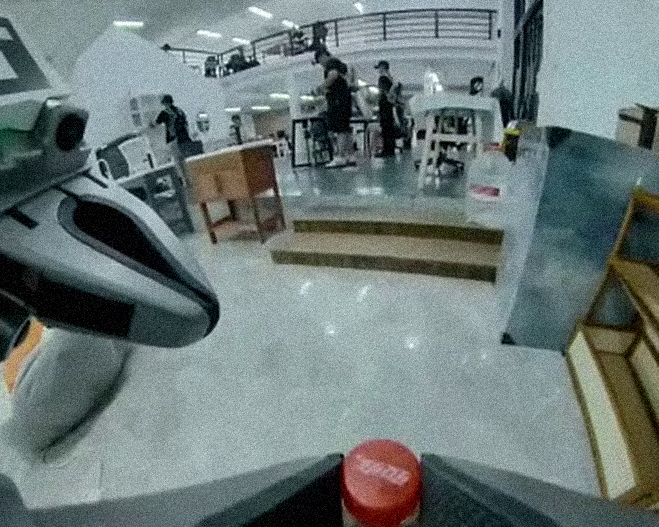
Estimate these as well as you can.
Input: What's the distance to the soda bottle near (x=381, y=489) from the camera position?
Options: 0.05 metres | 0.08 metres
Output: 0.08 metres
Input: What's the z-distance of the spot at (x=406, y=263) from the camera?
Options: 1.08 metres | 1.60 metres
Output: 1.60 metres
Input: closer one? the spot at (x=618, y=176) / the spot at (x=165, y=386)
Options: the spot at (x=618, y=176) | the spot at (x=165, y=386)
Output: the spot at (x=618, y=176)
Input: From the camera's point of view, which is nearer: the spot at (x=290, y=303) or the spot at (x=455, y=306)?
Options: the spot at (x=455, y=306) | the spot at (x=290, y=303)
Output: the spot at (x=455, y=306)
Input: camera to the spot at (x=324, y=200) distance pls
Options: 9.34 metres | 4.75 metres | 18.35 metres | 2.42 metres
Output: 2.42 metres
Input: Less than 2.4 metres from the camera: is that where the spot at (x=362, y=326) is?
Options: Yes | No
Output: Yes
